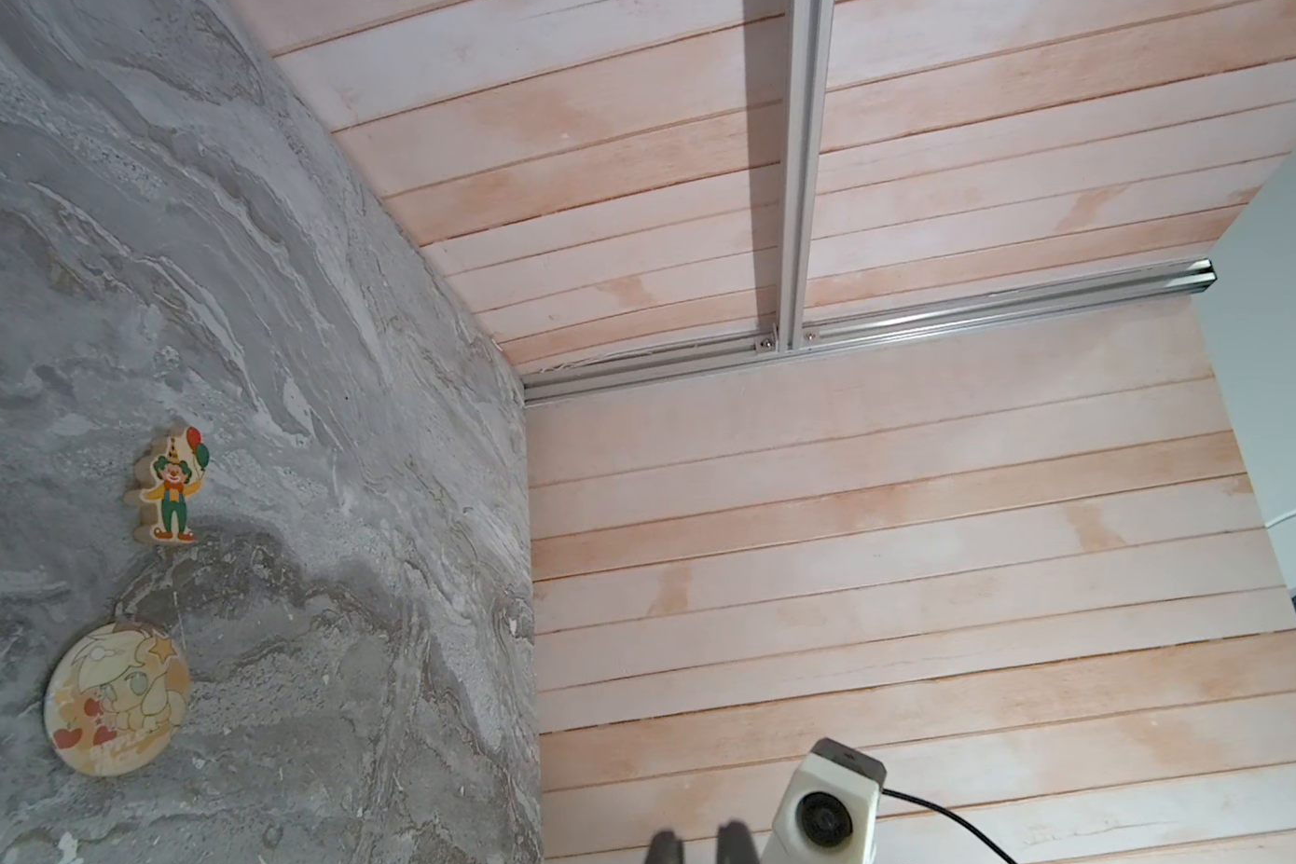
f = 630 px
Any idea how wide the round wooden disc is in inches? 2
i need the depth for the round wooden disc
Measure in inches. 10
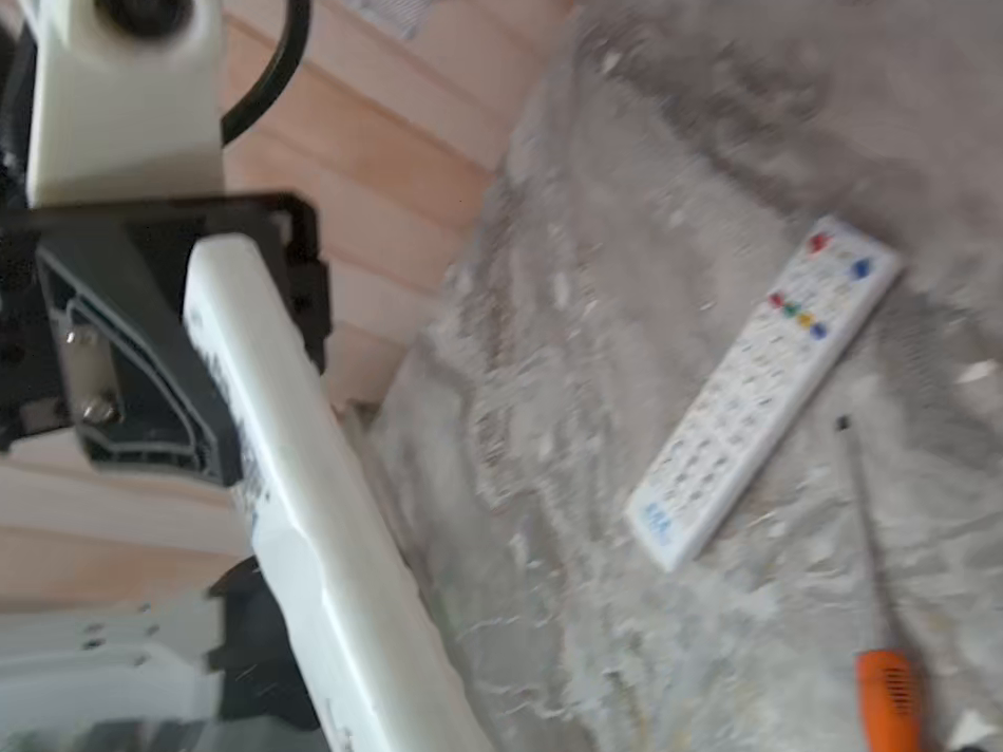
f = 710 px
i need the depth for the screwdriver
Measure in inches. 11
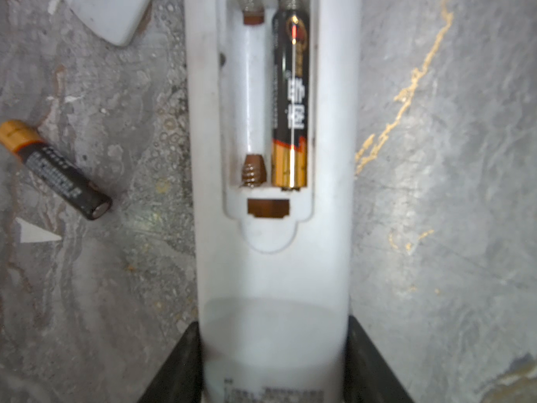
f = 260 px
i need the depth for the battery at (x=15, y=134)
Measure in inches. 4
